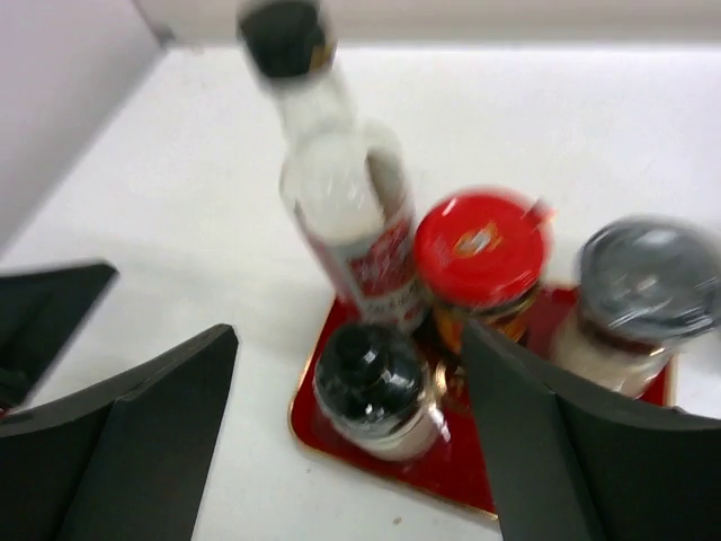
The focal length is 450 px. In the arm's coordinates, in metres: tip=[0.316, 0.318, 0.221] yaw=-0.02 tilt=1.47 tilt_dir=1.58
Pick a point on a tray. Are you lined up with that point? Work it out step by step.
Tray: pixel (338, 445)
Spot straight below the gripper: (393, 404)
Offset right in the image: about -0.059 m
Offset up in the image: about 0.008 m (measured parallel to the ground, though from here the point appears below the landing spot)
Image right, in the arm's axes = (cos(yaw), sin(yaw)) = (cos(-0.02), sin(-0.02)) = (1.000, -0.020)
Image up, in the arm's axes = (-sin(yaw), cos(yaw)) = (0.020, 1.000)
Move = offset right * image right + offset up * image up = -0.059 * (1.000, -0.020) + 0.008 * (0.020, 1.000) = (-0.059, 0.009) m
New position = tip + move = (0.316, 0.318) + (-0.059, 0.009) = (0.257, 0.327) m
Distance to move = sqrt((-0.059)^2 + 0.009^2) = 0.060 m
Lined up (within 0.02 m)? 0.060 >= 0.02, so no
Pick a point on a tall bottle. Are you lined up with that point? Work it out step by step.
Tall bottle: pixel (349, 214)
Spot straight below the gripper: (393, 404)
Offset right in the image: about -0.005 m
Offset up in the image: about 0.073 m
Image right, in the arm's axes = (cos(yaw), sin(yaw)) = (cos(-0.02), sin(-0.02)) = (1.000, -0.020)
Image up, in the arm's axes = (-sin(yaw), cos(yaw)) = (0.020, 1.000)
Move = offset right * image right + offset up * image up = -0.005 * (1.000, -0.020) + 0.073 * (0.020, 1.000) = (-0.004, 0.073) m
New position = tip + move = (0.316, 0.318) + (-0.004, 0.073) = (0.312, 0.391) m
Distance to move = sqrt((-0.004)^2 + 0.073^2) = 0.073 m
Lined up (within 0.02 m)? 0.073 >= 0.02, so no
